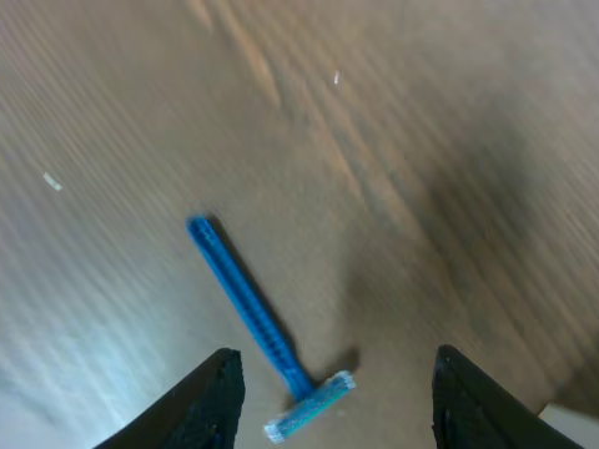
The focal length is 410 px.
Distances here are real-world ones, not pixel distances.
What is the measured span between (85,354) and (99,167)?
94 mm

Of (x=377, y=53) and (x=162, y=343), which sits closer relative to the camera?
(x=162, y=343)

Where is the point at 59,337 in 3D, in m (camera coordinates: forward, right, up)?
(0.200, -0.114, -0.054)

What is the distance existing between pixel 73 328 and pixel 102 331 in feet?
0.045

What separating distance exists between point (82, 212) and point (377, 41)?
19.6 cm

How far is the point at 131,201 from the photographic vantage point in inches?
8.51

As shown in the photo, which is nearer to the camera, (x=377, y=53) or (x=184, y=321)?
(x=184, y=321)

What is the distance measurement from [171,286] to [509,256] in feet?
0.626

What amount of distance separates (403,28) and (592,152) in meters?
0.148

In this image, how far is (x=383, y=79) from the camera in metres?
0.247

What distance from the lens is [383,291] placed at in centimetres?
22.0

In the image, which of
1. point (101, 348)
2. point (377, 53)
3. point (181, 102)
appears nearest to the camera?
point (101, 348)

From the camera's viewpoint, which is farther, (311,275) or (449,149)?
(449,149)

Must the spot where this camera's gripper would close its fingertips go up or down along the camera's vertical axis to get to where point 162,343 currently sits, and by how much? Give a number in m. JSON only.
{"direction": "down", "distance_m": 0.025}

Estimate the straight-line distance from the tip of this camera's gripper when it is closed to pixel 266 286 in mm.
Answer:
121

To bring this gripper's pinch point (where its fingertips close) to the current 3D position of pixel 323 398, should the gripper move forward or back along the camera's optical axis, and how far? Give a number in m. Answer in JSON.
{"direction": "forward", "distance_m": 0.101}

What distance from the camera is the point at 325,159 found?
0.762 ft

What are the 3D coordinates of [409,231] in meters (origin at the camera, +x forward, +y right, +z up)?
(0.229, 0.063, -0.004)

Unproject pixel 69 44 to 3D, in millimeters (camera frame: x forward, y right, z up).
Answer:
(230, -126, 99)

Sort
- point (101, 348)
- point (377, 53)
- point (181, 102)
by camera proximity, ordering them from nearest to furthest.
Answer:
point (101, 348), point (181, 102), point (377, 53)

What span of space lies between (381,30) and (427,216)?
0.123 metres

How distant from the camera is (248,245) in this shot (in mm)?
218

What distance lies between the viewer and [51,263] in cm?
20.6

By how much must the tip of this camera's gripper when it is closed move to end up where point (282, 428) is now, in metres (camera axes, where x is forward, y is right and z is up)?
(0.092, -0.013, -0.060)

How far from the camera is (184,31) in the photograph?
23.9 cm

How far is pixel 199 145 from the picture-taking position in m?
0.226

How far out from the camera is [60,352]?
0.199 m
